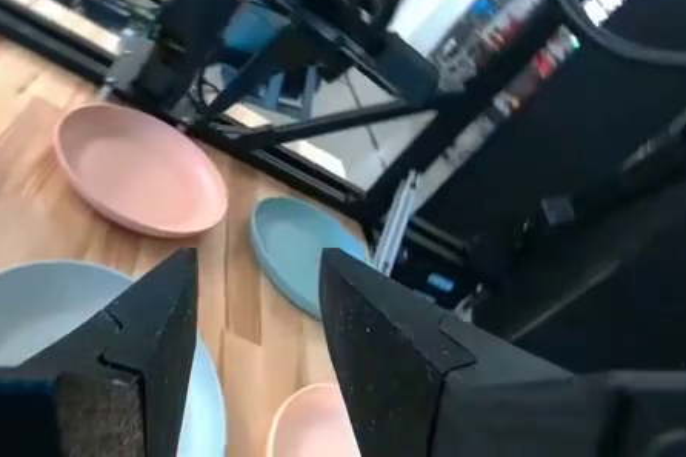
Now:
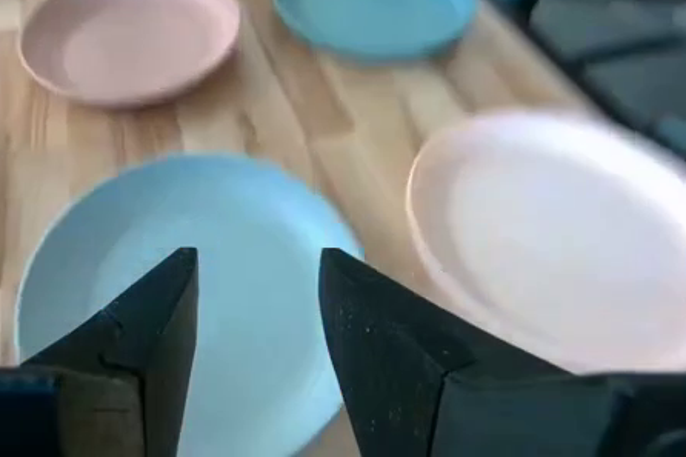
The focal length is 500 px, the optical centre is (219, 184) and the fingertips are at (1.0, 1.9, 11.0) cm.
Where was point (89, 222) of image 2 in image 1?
[34, 286]
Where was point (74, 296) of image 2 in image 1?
out of view
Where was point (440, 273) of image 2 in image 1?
out of view
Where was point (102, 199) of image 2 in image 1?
[52, 273]
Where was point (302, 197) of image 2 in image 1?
[206, 367]
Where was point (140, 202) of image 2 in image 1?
[81, 294]
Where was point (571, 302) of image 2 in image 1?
out of view
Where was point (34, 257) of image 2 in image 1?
out of view
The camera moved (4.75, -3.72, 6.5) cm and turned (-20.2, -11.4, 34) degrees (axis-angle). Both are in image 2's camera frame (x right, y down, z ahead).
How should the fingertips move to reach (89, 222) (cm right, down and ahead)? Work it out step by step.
In image 1: (34, 286)
Lens distortion: small
With the camera's turn undone = (34, 286) rotated by (20.2, 11.4, -34) degrees = (172, 169)
Disparity in x = 172 - 89 = 83 px
Pixels from centre = 172 - 219 = -47 px
Depth = (focal length × move right - pixels from centre × move ahead) / disparity = (500 × 4.75 - (-47) × 6.5) / 83 = (2375 - (-305.5)) / 83 = 2680.5 / 83 = 32.3 cm
Right of the camera = (x - centre x) × depth / focal length = (89 - 219) × 32.3 / 500 = -8.4 cm
Down from the camera = (y - centre y) × depth / focal length = (222 - 184) × 32.3 / 500 = 2.5 cm
Offset = (right, down, depth) - fingertips = (-8.4, 2.5, 32.3) - (1.0, 1.9, 11.0) = (-9.4, 0.6, 21.3) cm
Between the fingers? no
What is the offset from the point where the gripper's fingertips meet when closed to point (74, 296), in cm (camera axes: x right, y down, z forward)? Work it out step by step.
In image 1: out of view, so can't triangulate
Depth by eye ≈ 30.6 cm
Right of the camera = (x - centre x) × depth / focal length = (74 - 219) × 30.6 / 500 = -8.9 cm
Down from the camera = (y - centre y) × depth / focal length = (296 - 184) × 30.6 / 500 = 6.9 cm
Offset = (right, down, depth) - fingertips = (-8.9, 6.9, 30.6) - (1.0, 1.9, 11.0) = (-9.9, 5.0, 19.6) cm
Between the fingers? no
